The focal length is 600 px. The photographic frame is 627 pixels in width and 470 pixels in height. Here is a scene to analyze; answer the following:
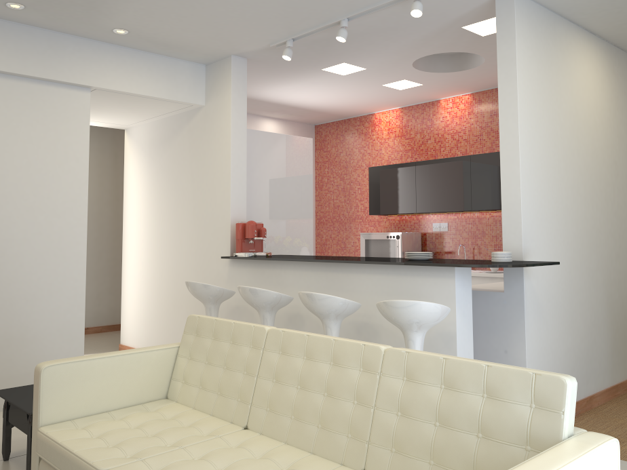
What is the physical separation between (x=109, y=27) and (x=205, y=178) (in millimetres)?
1752

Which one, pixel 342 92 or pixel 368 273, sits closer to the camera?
pixel 368 273

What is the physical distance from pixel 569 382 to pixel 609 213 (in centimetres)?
385

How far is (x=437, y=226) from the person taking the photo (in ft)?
25.6

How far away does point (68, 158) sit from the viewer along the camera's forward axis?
5329mm

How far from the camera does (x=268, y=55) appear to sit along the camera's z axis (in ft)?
19.3

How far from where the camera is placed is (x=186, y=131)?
645cm

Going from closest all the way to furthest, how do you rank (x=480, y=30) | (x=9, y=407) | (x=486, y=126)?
1. (x=9, y=407)
2. (x=480, y=30)
3. (x=486, y=126)

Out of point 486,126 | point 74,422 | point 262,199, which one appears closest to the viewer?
point 74,422

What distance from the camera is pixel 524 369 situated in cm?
210

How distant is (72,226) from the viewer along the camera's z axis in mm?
5364

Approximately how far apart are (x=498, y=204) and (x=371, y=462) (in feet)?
16.0

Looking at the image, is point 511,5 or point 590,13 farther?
point 590,13

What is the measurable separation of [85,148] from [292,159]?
2.18m

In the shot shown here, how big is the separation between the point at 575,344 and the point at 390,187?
3623 millimetres

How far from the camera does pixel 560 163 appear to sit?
470cm

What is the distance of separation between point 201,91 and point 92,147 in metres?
3.55

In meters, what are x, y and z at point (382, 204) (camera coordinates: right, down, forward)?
(0.92, -0.41, 8.03)

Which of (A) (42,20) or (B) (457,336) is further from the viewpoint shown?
(A) (42,20)

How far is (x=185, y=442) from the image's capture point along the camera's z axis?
2.86 meters

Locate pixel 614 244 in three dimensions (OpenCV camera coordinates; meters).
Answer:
(2.71, 0.08, 5.39)

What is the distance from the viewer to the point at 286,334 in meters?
3.02

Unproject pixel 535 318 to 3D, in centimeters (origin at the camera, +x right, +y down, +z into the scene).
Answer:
(159, 60, 436)
